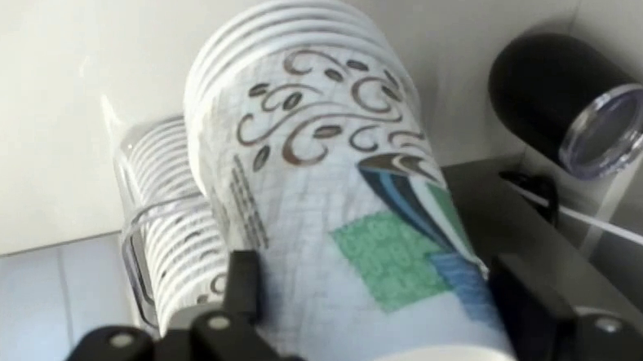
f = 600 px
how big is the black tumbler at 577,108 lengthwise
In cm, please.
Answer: Approx. 13.1 centimetres.
